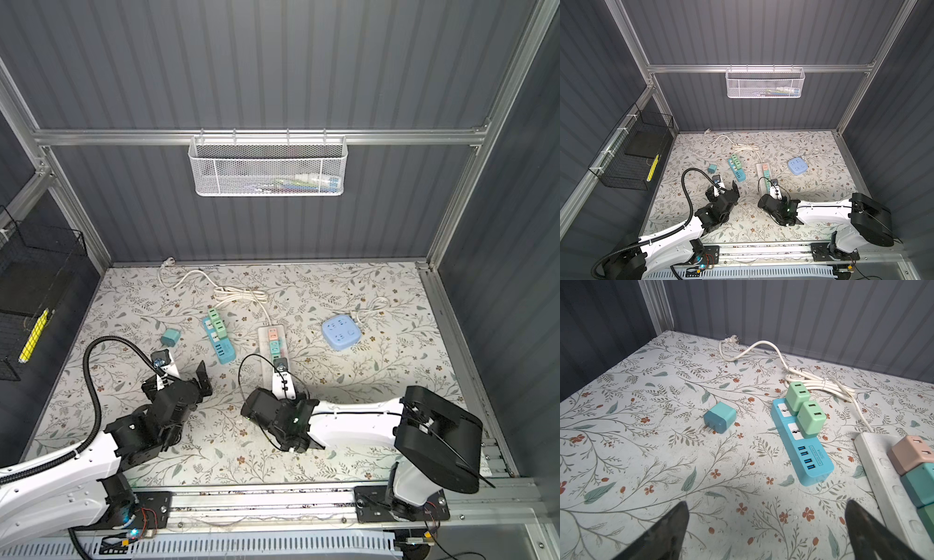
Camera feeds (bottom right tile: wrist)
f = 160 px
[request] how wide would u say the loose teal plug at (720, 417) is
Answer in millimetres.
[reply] Approximately 51 mm
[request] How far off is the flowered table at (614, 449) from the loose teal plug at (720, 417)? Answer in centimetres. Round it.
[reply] Approximately 17 cm
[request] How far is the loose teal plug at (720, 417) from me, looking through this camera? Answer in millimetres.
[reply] Approximately 275 mm
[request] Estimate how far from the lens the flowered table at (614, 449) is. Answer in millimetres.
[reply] Approximately 244 mm
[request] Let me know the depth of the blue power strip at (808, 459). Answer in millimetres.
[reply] Approximately 243 mm
